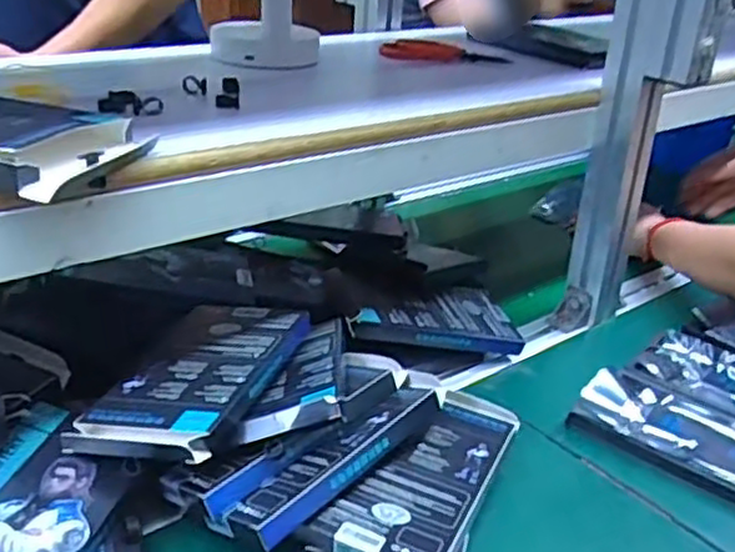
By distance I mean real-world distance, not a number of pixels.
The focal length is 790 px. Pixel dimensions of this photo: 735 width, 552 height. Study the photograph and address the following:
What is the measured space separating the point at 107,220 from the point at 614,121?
1.535ft

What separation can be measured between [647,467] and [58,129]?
1.541 feet

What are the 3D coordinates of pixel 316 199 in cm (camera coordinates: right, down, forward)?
(-3.6, -5.4, 55.4)

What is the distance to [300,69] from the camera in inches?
28.64

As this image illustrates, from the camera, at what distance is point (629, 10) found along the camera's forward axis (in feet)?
2.218

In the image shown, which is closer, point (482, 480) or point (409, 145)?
point (482, 480)

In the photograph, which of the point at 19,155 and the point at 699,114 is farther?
the point at 699,114

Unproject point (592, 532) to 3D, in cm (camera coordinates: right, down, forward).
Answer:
(15.6, 17.8, 54.6)

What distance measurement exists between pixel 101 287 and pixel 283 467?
22.5 cm

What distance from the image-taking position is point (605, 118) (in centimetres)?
71.5

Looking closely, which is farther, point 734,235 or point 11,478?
point 734,235

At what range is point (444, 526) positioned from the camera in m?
0.482

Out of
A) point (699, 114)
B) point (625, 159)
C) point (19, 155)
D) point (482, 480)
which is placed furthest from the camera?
point (699, 114)

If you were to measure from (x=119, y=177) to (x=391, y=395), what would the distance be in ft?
0.806

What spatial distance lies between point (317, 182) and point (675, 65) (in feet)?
1.081

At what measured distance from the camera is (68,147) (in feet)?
1.370

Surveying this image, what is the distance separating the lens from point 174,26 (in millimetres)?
1155

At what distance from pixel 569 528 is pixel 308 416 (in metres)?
0.203

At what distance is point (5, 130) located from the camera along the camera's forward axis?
0.407 m

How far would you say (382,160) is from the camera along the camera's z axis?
0.573 m

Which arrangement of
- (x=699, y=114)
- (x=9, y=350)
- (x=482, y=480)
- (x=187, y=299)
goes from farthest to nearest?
(x=699, y=114) → (x=187, y=299) → (x=9, y=350) → (x=482, y=480)

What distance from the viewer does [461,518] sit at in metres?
0.492

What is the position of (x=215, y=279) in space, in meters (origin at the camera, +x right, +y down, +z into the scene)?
(-0.131, 0.003, 0.676)
